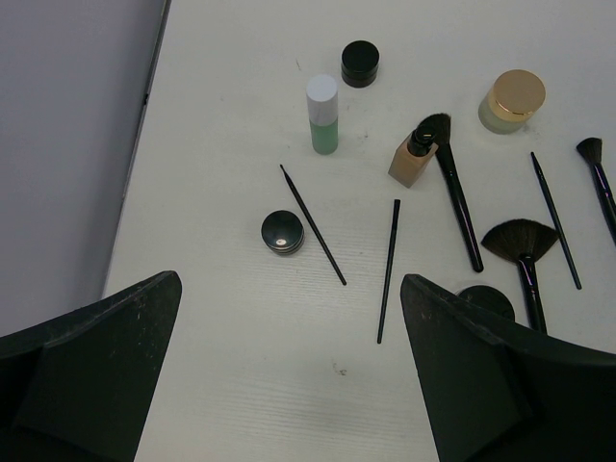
the black brush at (x=521, y=241) left/right of gripper ... right
the tan bottle at (x=414, y=154) fingertip range ... 26.7 centimetres
the thin brush at (x=589, y=148) left/right from fingers ... 32.8 centimetres right
gripper advance needed to reach the thin brush at (x=589, y=148) ... 26.4 centimetres
axial distance tip to the black brush at (x=521, y=241) ... 17.3 centimetres
